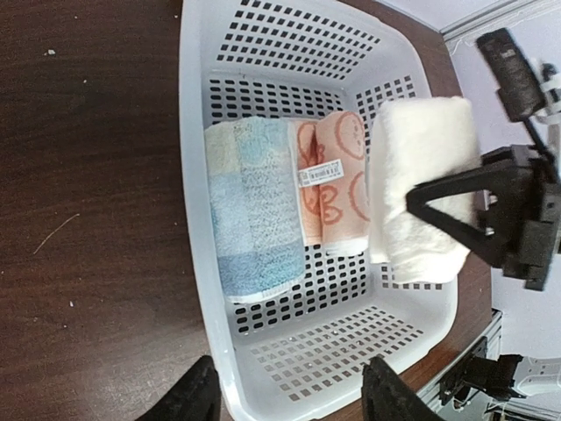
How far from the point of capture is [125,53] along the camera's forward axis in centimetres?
23.0

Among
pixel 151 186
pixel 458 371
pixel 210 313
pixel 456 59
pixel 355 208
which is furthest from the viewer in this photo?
pixel 456 59

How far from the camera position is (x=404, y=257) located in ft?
0.613

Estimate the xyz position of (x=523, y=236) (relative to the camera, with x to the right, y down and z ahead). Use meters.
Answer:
(0.126, 0.009, 0.124)

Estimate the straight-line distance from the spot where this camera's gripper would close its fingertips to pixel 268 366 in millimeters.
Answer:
161

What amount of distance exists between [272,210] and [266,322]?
12.5cm

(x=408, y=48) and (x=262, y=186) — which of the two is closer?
(x=262, y=186)

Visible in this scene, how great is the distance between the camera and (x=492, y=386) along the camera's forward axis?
39.9 cm

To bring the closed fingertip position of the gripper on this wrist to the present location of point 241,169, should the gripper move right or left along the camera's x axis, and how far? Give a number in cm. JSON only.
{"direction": "left", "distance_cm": 3.5}

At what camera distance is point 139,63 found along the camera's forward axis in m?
0.238

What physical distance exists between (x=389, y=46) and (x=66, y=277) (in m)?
0.402

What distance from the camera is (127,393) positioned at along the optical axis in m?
0.213

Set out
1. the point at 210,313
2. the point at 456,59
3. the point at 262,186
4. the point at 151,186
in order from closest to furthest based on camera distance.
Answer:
the point at 210,313 → the point at 262,186 → the point at 151,186 → the point at 456,59

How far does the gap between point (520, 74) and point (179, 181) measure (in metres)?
0.271

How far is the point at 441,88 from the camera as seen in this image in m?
0.513

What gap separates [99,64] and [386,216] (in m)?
0.289

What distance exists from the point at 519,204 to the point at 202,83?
28.5cm

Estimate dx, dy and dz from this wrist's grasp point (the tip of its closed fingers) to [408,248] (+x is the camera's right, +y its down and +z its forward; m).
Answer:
(0.079, -0.033, 0.093)

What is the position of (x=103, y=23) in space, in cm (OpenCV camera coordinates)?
(-18.9, -20.1, 21.7)

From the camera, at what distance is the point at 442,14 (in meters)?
0.513

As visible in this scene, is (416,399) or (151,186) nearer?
(416,399)

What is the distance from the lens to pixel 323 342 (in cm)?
27.1

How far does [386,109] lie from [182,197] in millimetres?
186

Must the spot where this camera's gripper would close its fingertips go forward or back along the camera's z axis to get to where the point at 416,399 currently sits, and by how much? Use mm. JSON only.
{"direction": "back", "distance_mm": 30}

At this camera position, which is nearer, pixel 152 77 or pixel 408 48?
pixel 152 77

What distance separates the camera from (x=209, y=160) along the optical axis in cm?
21.3

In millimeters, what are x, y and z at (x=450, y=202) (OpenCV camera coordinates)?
(108, -11, 177)
